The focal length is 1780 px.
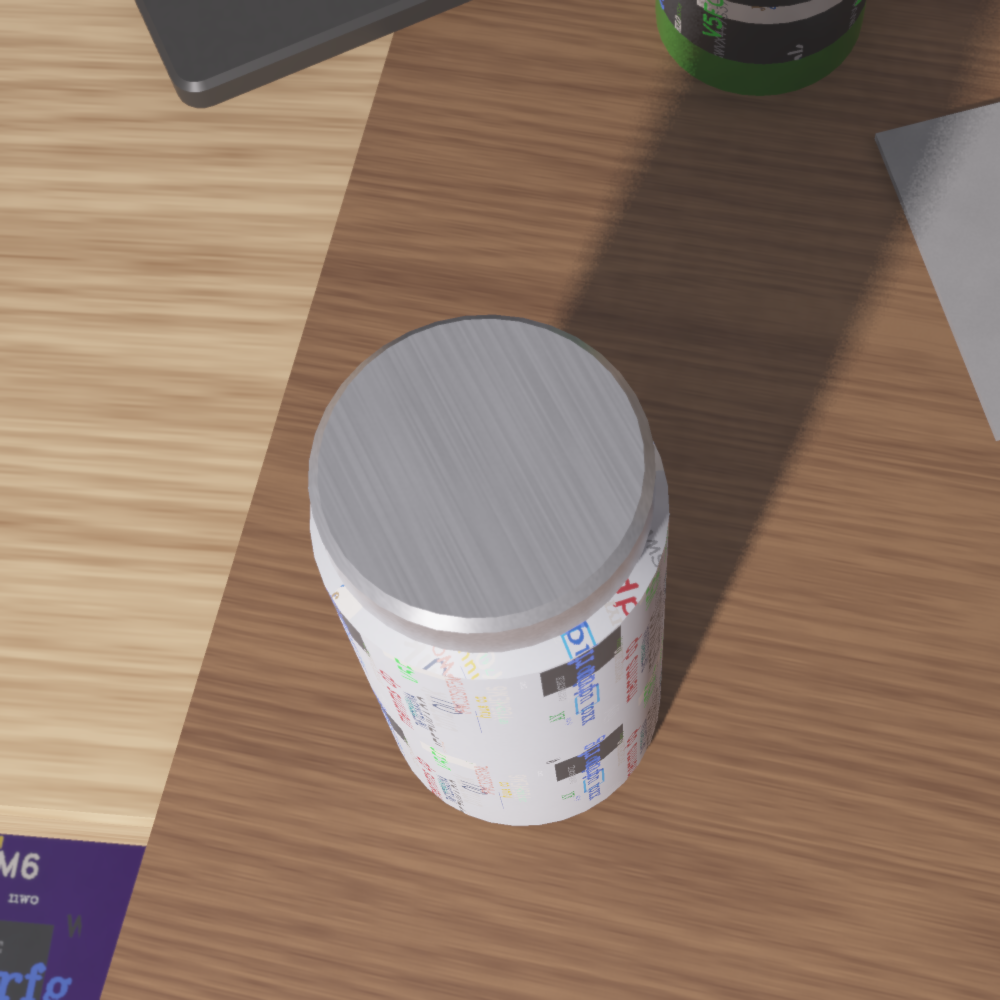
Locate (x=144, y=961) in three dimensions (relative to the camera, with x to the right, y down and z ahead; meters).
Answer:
(-0.086, 0.111, 0.429)

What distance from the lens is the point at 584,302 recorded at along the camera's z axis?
491 millimetres

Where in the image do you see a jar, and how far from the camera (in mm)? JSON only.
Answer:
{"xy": [498, 560], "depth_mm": 308}

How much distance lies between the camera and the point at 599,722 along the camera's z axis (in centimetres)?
36.9

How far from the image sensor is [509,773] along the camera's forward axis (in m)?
0.383

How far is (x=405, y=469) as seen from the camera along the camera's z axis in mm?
316

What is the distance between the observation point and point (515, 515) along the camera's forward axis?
1.022 ft

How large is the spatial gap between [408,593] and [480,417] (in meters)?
0.035

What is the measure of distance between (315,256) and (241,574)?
9.8 centimetres

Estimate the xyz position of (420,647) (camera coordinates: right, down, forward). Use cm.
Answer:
(-1.4, 2.7, 32.1)

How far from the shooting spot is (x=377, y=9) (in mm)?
522

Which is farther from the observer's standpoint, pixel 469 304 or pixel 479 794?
pixel 469 304

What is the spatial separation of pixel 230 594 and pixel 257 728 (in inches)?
1.47

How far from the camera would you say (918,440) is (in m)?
0.468

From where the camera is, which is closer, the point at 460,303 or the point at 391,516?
the point at 391,516

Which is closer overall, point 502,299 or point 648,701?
point 648,701

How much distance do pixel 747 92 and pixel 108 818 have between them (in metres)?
0.268

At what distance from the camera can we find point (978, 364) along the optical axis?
47.3 cm
